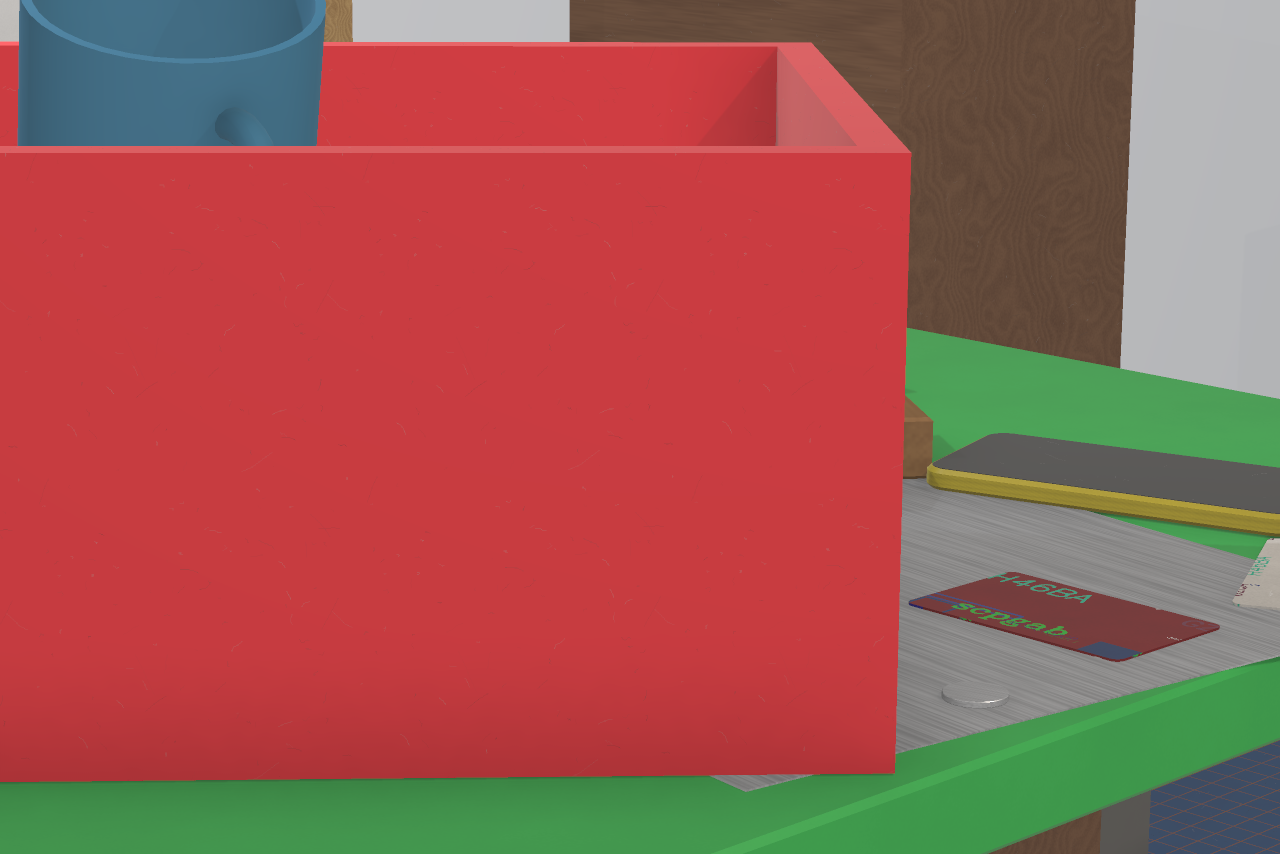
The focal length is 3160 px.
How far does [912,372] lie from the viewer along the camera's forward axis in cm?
136.6

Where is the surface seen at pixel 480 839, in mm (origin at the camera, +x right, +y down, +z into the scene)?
(-41, 106, 810)

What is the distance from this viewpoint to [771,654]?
2.791ft

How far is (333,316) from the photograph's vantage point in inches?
32.44

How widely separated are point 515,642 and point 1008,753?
14.5cm

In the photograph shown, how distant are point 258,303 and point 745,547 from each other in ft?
0.473

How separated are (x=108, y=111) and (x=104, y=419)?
112mm

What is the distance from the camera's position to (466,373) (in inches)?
32.64

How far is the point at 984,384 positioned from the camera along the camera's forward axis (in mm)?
1344

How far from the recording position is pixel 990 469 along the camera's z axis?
3.809 ft

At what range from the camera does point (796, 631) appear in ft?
2.787

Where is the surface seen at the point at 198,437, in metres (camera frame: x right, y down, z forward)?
(-0.116, 0.003, 0.830)

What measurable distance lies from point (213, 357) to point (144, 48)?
18.5cm

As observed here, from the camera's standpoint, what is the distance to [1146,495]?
1.125 m

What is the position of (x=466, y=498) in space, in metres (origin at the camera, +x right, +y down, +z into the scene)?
(-0.046, 0.019, 0.837)

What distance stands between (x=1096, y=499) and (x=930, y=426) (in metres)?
0.075

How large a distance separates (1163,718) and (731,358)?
0.638 ft

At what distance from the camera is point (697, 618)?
0.847 meters
